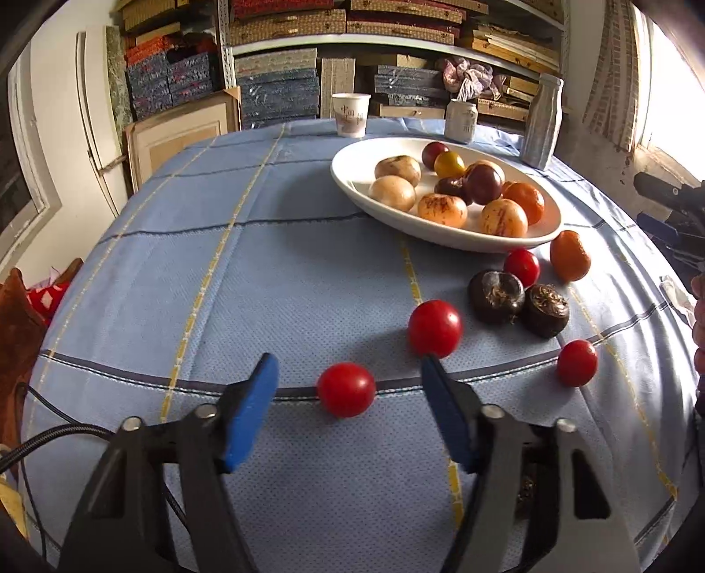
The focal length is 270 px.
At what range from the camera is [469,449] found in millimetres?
62

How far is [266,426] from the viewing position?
4.81 inches

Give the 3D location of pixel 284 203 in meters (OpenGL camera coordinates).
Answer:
(-0.068, 0.091, -0.271)

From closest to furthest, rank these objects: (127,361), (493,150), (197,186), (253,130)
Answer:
(127,361) → (197,186) → (493,150) → (253,130)

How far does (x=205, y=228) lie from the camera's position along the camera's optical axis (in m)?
0.243

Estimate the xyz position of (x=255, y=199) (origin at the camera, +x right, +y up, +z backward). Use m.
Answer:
(-0.104, 0.102, -0.280)

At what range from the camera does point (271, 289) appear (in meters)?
0.188

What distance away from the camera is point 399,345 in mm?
157

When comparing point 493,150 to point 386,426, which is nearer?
point 386,426

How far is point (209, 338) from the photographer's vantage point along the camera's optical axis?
15.8 centimetres

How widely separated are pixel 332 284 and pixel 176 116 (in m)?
1.363

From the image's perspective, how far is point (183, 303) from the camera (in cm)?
17.8

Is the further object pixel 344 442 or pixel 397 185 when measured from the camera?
pixel 397 185

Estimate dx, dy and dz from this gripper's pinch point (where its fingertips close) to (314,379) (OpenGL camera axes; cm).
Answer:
(-1.8, -1.4, -1.1)

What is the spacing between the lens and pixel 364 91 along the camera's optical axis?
113.1cm

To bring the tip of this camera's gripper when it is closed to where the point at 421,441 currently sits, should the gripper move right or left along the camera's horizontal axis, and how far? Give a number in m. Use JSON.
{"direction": "right", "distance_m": 0.037}

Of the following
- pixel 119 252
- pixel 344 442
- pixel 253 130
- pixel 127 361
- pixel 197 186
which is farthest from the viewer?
pixel 253 130

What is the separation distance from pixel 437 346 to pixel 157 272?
231 millimetres

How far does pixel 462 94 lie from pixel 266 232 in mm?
1307

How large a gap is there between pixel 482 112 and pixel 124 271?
58.51 inches

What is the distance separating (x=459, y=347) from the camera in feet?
0.506

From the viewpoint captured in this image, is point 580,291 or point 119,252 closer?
point 580,291

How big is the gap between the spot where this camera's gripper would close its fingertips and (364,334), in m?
0.034

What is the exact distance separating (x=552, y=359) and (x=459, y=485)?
0.353 feet

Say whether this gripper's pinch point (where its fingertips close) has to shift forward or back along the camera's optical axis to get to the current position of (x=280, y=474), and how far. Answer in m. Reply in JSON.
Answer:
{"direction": "back", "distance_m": 0.025}

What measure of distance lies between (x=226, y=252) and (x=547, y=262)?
29.8 cm

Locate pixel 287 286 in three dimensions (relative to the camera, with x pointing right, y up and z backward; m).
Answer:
(-0.043, 0.003, -0.190)
